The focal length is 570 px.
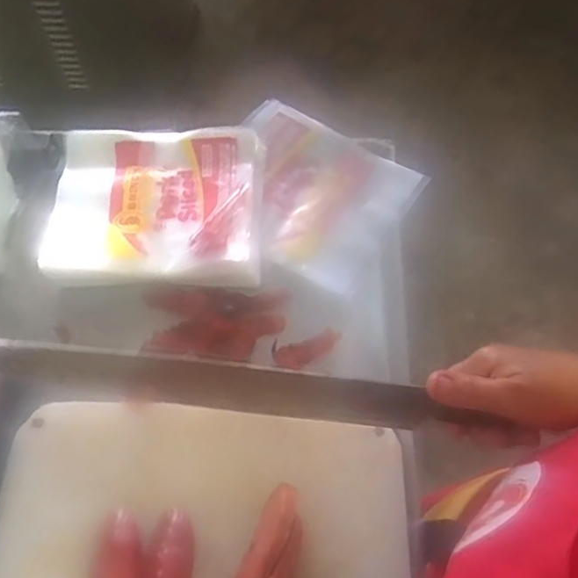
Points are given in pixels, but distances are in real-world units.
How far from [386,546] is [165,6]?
1.383 meters

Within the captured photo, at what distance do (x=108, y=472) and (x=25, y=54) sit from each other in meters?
1.325

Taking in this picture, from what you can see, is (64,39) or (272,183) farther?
(64,39)

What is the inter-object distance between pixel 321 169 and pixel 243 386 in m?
0.316

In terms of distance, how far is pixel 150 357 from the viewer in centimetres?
29.8

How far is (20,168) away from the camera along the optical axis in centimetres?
53.5

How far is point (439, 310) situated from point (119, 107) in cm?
102.5

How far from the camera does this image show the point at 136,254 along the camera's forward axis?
20.03 inches

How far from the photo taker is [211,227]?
1.619 ft

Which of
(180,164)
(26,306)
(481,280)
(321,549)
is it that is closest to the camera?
(321,549)

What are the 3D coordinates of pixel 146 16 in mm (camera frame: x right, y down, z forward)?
(-336, -638, 1393)

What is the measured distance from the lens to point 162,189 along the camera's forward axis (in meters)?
0.542

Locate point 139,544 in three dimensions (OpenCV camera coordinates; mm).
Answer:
(-105, 179, 389)

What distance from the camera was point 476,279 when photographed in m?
1.589

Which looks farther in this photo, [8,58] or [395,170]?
[8,58]

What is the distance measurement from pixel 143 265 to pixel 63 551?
9.32 inches

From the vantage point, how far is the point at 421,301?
153.0 cm

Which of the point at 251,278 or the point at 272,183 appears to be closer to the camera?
the point at 251,278

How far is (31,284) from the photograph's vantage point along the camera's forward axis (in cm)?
50.6

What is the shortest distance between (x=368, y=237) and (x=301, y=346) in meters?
0.136

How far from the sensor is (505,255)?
1679 millimetres

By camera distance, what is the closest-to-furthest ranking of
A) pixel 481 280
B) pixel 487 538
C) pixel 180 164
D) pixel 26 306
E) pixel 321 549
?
pixel 487 538
pixel 321 549
pixel 26 306
pixel 180 164
pixel 481 280

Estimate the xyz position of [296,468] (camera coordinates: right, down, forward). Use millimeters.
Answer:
(5, 133, 415)
